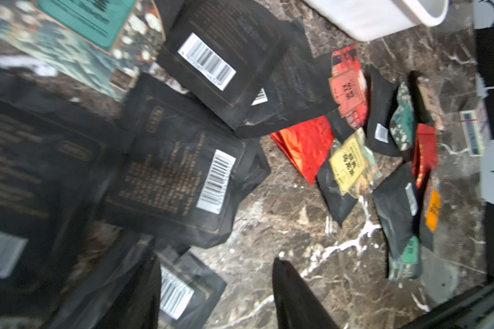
grip width for the black bag at (x=224, y=50)	7.0 centimetres.
